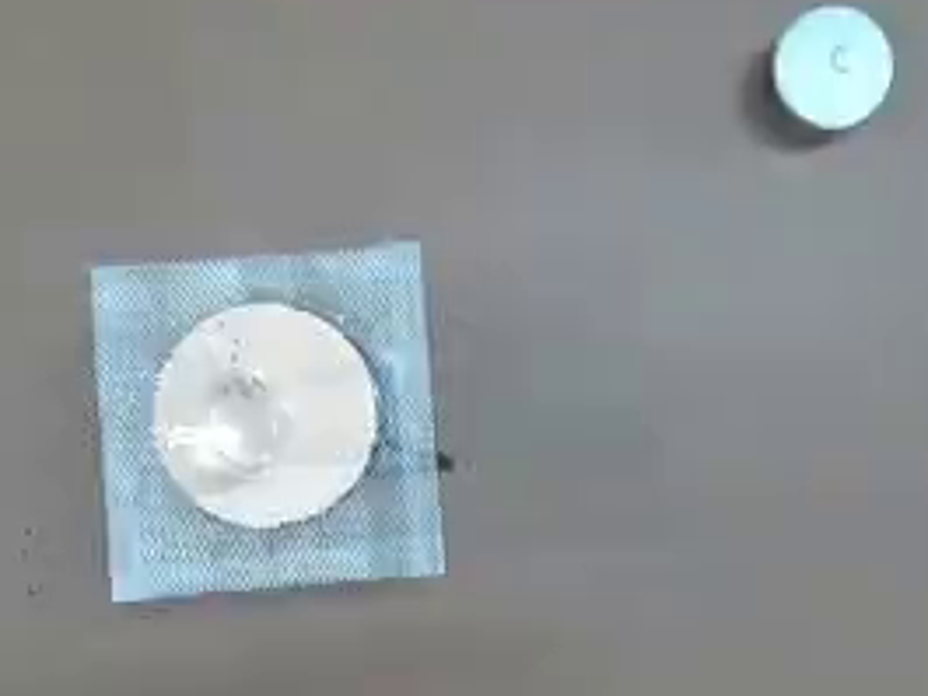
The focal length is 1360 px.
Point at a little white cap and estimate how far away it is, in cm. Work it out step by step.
Position in the image: (831, 61)
Endpoints: (831, 8), (831, 131)
Size in pixels = 131 - 8 = 123 px
Actual size: about 5.3 cm
Distance from the camera = focal length * actual size / size in pixels = 1360 * 5.3 / 123 = 58.6 cm
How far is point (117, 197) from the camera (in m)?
0.631
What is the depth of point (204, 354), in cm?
50.3
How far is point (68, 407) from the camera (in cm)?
63.6
